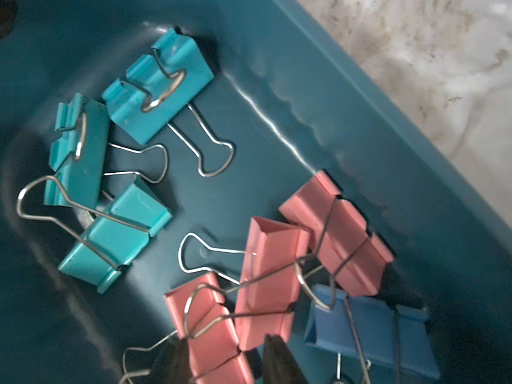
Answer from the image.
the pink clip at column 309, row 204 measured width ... 2.8cm
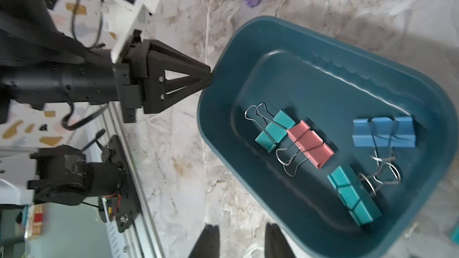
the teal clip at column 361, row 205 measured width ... 2.5cm
